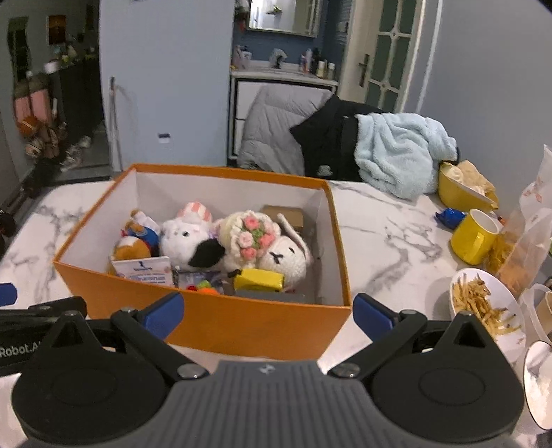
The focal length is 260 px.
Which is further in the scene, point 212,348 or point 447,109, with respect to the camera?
point 447,109

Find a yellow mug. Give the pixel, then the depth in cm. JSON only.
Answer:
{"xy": [474, 238], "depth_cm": 39.2}

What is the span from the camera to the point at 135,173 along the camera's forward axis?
1.215ft

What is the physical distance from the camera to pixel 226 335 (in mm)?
243

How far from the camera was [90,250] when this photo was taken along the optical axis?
0.26m

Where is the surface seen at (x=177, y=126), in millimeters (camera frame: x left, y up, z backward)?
(638, 638, -1538)

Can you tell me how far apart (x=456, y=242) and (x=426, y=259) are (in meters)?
0.09

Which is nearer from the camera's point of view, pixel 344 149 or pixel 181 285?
pixel 181 285

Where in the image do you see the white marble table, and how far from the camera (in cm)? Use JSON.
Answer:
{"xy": [386, 234], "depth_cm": 47.5}

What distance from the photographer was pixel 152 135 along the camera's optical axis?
1527 mm

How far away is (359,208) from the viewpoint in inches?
21.11

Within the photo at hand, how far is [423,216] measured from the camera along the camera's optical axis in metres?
0.53

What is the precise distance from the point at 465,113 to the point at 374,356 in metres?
1.02

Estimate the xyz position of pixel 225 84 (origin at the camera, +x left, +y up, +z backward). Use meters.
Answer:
(0.311, 0.864, -1.435)

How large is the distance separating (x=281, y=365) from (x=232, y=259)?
266 millimetres

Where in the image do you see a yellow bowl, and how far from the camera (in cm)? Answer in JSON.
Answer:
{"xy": [460, 192], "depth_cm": 51.8}

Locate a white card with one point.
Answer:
[144,271]

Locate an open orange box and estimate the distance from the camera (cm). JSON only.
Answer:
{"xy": [239, 322], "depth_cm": 22.7}

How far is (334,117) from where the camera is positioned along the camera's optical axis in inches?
29.13

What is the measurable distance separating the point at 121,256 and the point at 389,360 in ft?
1.01

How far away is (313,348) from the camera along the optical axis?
0.845 feet

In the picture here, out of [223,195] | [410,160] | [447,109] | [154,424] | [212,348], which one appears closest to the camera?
[154,424]
